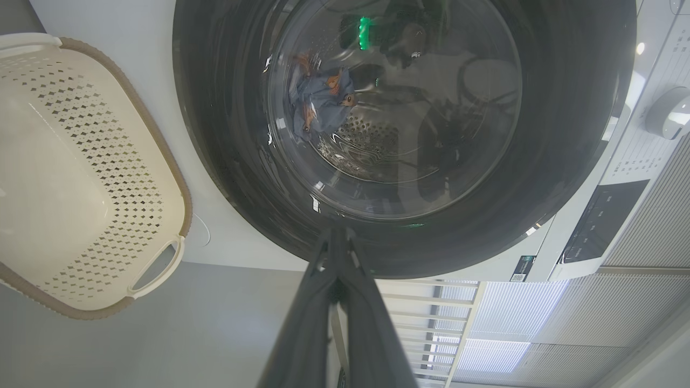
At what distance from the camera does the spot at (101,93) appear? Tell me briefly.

Estimated at 31.7 cm.

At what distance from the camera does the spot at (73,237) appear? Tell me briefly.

Estimated at 37.7 cm.

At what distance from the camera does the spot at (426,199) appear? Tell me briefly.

Estimated at 36.9 cm.

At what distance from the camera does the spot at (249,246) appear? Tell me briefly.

Estimated at 47.9 cm.

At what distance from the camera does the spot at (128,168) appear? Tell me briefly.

Estimated at 39.1 cm.

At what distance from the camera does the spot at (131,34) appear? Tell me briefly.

Estimated at 29.9 cm.

